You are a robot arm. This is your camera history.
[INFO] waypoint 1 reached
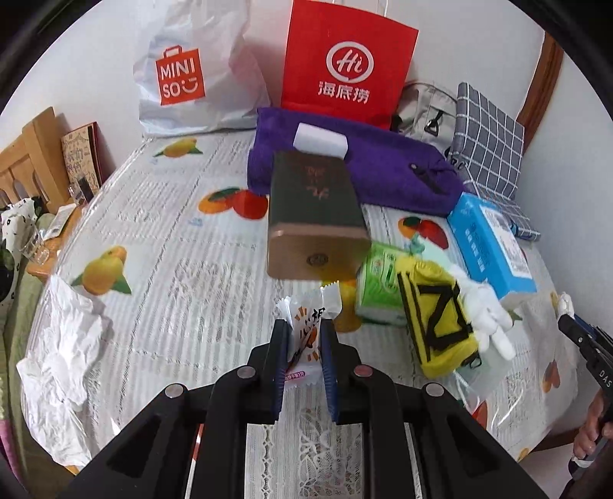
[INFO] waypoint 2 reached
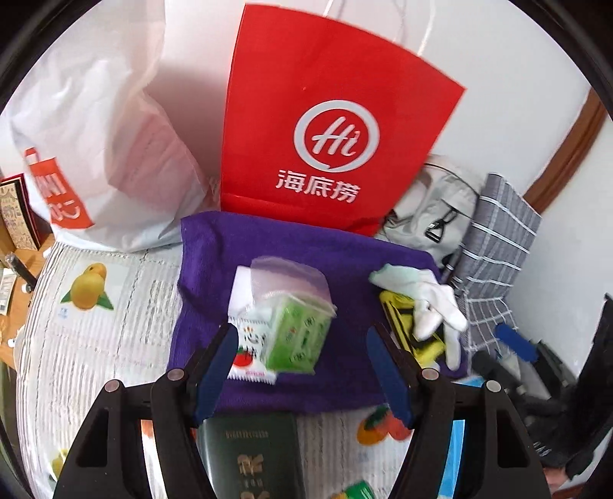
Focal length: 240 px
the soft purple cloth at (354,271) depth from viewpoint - 12 inches
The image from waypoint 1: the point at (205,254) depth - 8 inches
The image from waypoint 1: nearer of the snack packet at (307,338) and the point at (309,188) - The snack packet at (307,338)
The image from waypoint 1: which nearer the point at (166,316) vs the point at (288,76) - The point at (166,316)
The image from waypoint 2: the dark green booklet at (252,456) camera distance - 5 inches
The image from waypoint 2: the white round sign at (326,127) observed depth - 8 inches
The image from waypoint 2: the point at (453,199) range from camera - 11 inches
